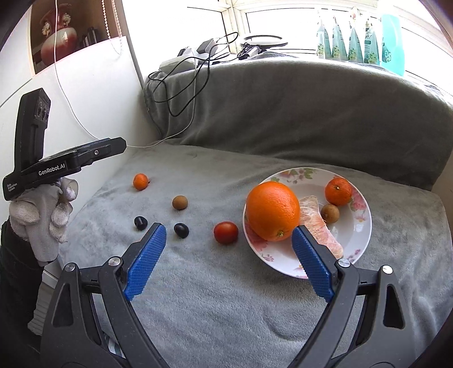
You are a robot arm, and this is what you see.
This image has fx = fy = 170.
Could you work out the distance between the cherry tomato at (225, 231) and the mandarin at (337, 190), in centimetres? roughly 15.9 cm
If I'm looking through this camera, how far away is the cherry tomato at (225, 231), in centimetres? roughly 21.8 cm
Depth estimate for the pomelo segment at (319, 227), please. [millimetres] roughly 181 mm
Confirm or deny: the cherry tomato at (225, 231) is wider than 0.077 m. no
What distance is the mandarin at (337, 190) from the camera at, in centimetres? roughly 19.8 cm
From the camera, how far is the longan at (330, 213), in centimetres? roughly 19.6 cm
